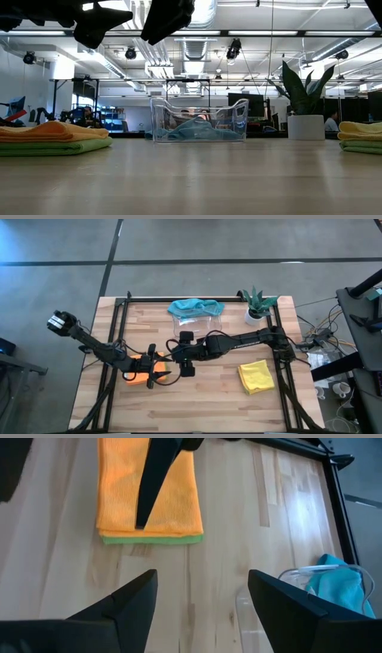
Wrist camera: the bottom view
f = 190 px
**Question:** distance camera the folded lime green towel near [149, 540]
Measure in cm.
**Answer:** 28.3 centimetres.

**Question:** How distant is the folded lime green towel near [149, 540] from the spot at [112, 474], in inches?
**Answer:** 4.3 inches.

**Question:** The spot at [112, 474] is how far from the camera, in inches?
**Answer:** 11.0 inches.

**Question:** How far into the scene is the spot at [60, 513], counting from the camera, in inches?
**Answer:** 10.5 inches.

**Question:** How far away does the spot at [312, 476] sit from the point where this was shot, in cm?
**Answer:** 45.9 centimetres.

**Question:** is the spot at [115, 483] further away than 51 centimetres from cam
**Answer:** No.

